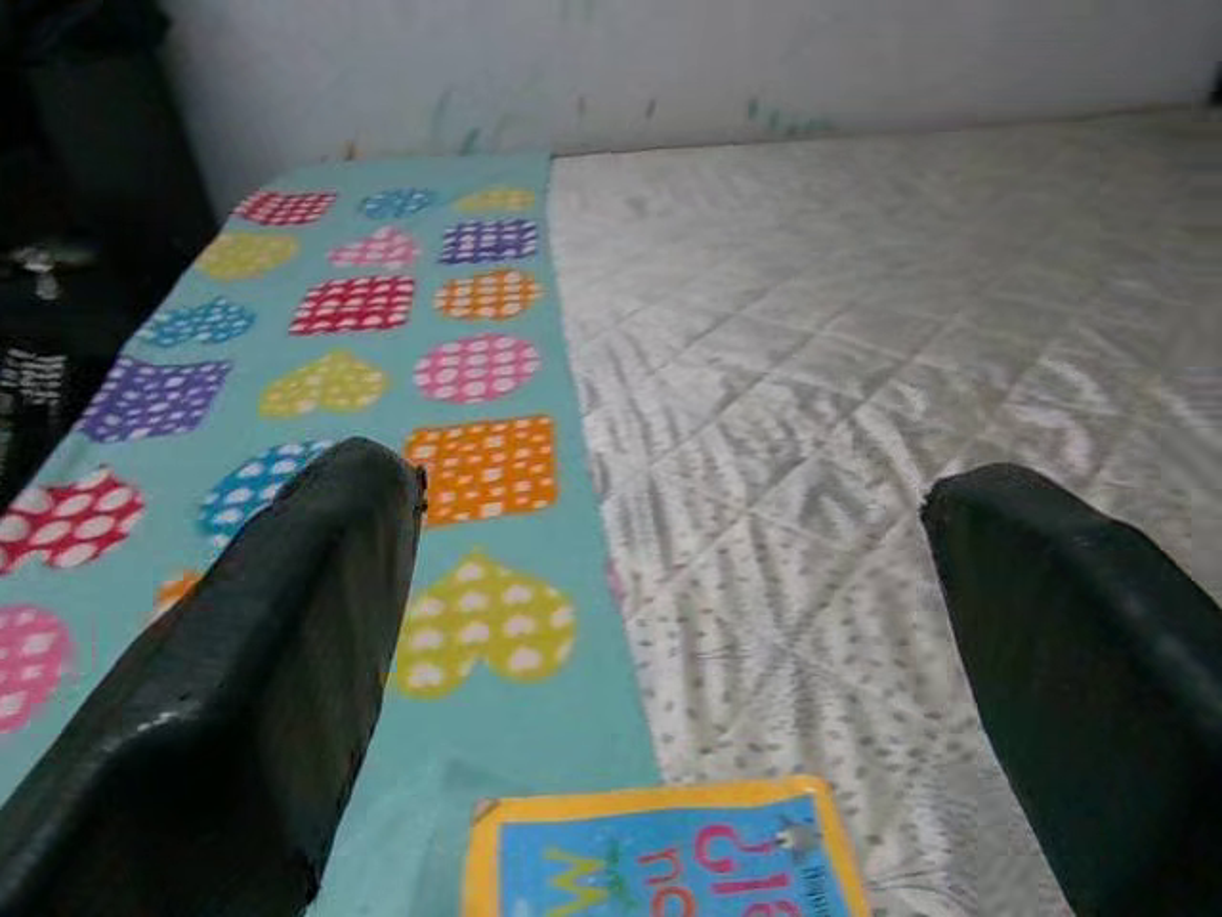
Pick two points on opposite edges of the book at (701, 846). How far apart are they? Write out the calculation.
True span ≈ 19.0 cm
Edge pixels: (470, 846), (850, 846)
Span in the image = 850 - 470 = 380 px
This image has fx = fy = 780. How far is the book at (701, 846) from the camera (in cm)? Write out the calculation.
Distance from the camera = focal length × true span / span in the image = 780 × 19.0 / 380 = 39.0 cm
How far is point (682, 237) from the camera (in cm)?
104.5
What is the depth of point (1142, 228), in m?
1.01
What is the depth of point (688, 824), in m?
0.40
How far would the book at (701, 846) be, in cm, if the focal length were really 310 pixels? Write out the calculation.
Distance from the camera = focal length × true span / span in the image = 310 × 19.0 / 380 = 15.5 cm
